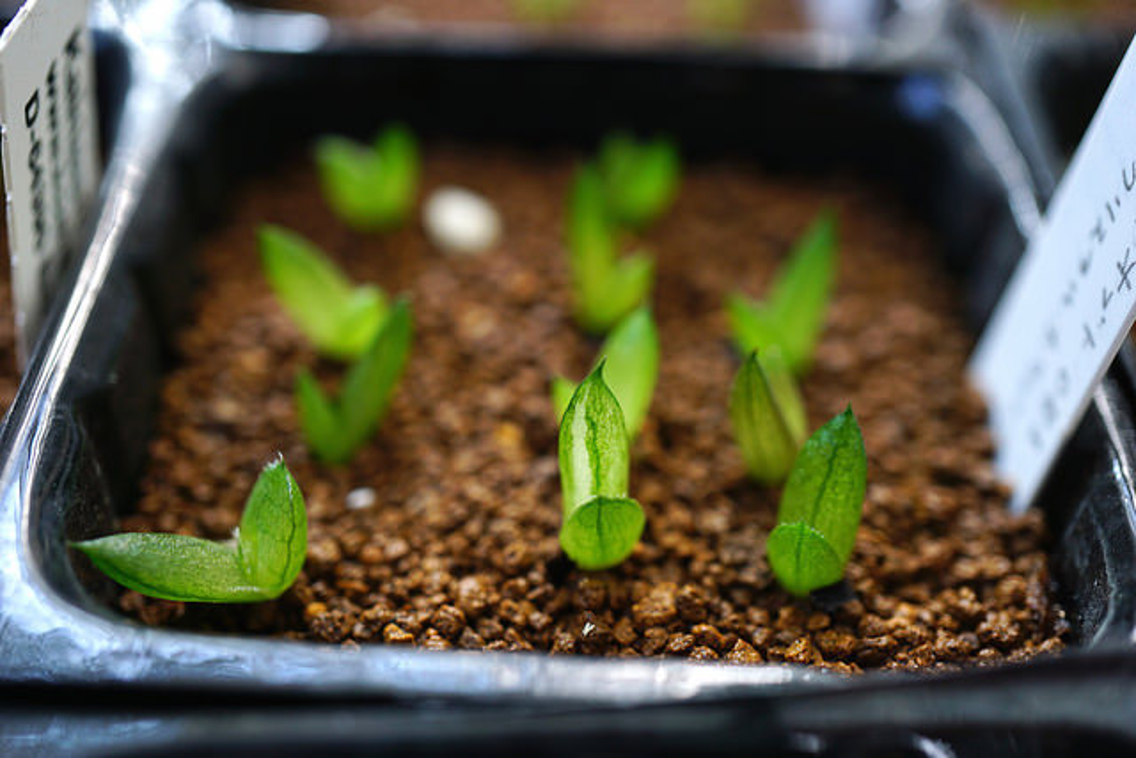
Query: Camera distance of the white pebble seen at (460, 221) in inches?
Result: 5.9
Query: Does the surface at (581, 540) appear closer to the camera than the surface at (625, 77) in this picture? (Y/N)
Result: Y
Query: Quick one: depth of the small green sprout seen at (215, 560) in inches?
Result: 4.2
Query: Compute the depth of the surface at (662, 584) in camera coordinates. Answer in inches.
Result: 4.4
